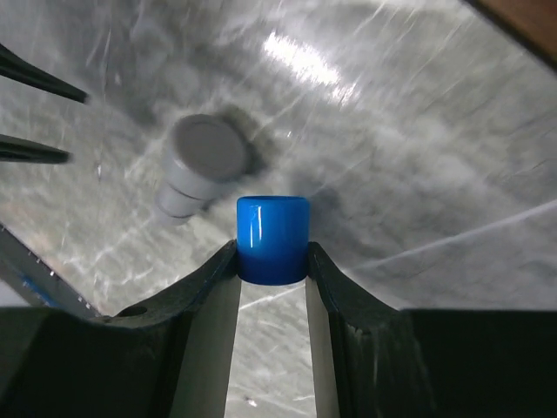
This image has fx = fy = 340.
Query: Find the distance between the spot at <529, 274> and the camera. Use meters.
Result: The depth is 0.118m.
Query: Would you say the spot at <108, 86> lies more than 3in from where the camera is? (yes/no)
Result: Yes
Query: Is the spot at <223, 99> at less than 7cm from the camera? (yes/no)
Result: No
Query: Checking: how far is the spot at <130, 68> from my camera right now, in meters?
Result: Depth: 0.163m.
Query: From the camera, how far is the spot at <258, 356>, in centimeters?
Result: It's 23.0cm away.
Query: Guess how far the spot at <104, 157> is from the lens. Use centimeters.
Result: 20.7cm, roughly.
